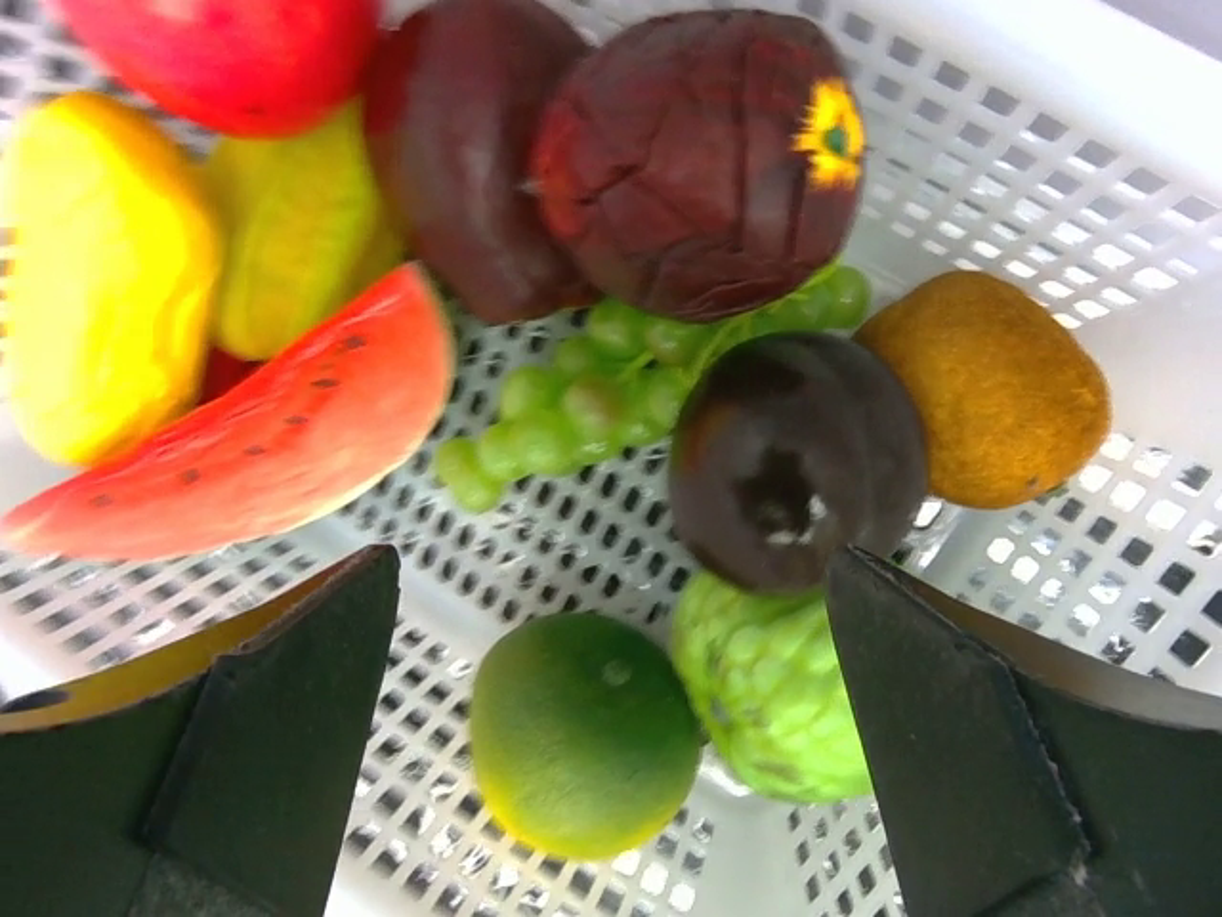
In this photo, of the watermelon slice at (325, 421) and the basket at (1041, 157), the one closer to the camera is the basket.
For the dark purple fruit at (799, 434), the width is 0.061 metres.
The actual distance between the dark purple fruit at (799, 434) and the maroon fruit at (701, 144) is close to 0.063 metres.
